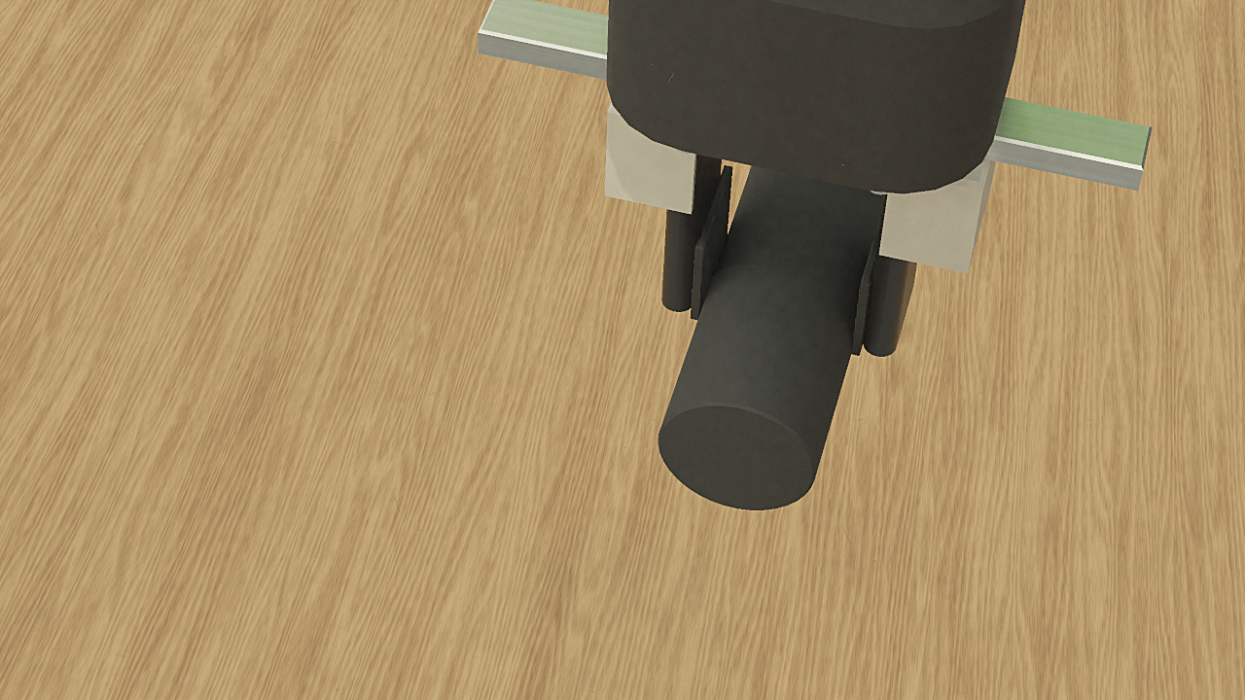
So is pixel (823, 374) further from the camera than 23 centimetres, would you say?
(1) No (2) Yes
-> (2) Yes
In this picture, how far from the camera is the cylinder at (771, 342)?
(1) 49.9 centimetres (2) 134.6 centimetres (3) 81.9 centimetres
-> (1) 49.9 centimetres
How far does pixel (591, 192) lie from the point of view of this shot?
(1) 252.6 centimetres (2) 492.3 centimetres
-> (1) 252.6 centimetres
How far away does pixel (290, 155) sit from the point where this was shot?
(1) 259.6 centimetres (2) 508.3 centimetres (3) 995.0 centimetres
-> (1) 259.6 centimetres
